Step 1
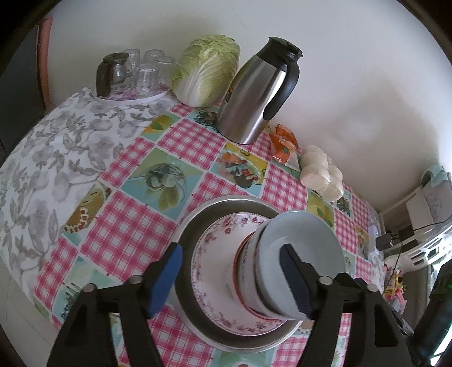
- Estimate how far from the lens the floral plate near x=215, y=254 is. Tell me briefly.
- Maybe 22.8 cm.
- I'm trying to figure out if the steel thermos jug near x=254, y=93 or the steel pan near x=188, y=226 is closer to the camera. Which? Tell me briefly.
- The steel pan.
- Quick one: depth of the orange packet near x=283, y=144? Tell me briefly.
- About 40.9 cm from the camera.
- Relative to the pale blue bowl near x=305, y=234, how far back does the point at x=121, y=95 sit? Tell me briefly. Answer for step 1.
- Around 16.9 cm, I think.
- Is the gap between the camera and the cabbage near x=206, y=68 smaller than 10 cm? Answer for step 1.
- no
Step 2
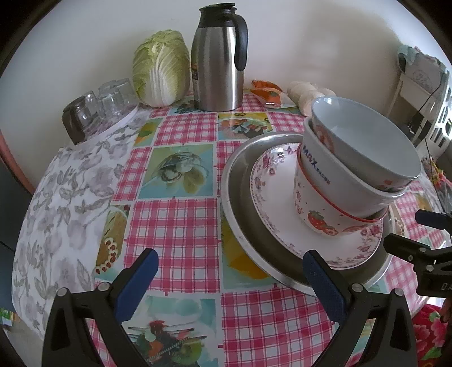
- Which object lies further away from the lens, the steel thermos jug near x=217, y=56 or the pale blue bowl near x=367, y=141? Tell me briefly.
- The steel thermos jug, it's more distant.
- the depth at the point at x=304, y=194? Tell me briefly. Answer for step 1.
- I'd estimate 41.2 cm.
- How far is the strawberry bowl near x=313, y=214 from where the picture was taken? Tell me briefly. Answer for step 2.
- 14.0 cm, roughly.
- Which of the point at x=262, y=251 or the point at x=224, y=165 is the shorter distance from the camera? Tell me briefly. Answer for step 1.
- The point at x=262, y=251 is closer to the camera.
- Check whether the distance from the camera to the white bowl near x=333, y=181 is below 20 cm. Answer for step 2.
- yes
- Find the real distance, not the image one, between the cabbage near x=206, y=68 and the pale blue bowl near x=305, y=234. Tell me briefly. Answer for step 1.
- 36.5 cm
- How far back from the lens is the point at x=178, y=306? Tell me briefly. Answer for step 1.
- Around 15.4 cm.
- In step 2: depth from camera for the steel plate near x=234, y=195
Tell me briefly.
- Close to 16.6 cm.
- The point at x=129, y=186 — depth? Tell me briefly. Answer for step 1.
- 25.9 cm.
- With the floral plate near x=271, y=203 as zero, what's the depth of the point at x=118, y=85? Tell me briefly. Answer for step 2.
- The point at x=118, y=85 is farther by 14.1 cm.
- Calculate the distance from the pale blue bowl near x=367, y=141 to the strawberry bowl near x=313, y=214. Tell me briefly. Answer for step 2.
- Approximately 10.1 cm.
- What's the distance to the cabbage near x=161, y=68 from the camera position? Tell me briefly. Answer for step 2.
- Around 27.8 cm.
